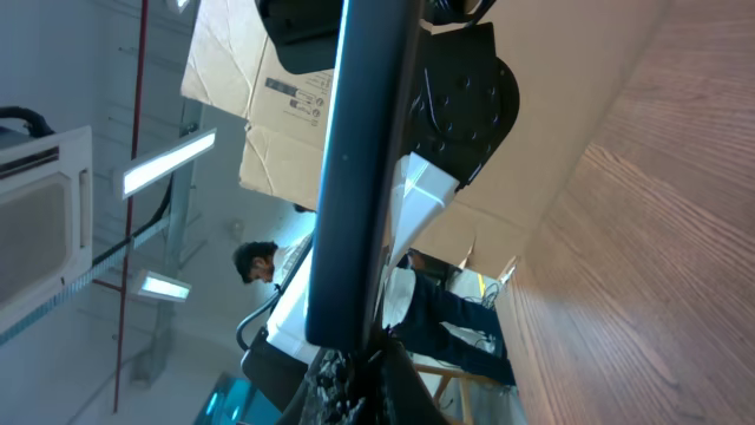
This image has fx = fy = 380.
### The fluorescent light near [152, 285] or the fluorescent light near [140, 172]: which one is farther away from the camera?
fluorescent light near [152, 285]

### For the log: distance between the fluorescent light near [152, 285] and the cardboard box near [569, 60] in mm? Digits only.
4212

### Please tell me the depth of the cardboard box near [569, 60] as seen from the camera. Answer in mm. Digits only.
717

